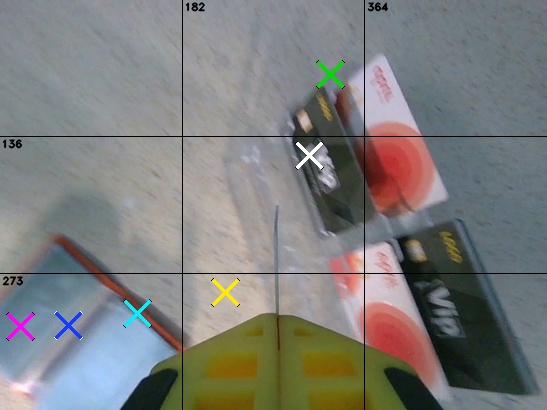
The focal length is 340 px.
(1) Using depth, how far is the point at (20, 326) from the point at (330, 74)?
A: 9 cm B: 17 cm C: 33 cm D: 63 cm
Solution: C
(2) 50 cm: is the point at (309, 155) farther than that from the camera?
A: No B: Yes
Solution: A
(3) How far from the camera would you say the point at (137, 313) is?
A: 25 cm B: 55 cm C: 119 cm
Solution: A
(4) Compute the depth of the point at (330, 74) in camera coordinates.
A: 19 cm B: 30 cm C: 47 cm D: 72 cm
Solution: B
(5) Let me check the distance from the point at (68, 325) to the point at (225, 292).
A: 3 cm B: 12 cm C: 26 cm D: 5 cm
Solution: B
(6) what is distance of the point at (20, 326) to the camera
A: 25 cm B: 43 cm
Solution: A
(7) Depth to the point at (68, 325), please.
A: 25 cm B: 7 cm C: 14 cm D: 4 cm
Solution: A
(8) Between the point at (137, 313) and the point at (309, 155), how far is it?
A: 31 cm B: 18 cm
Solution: B
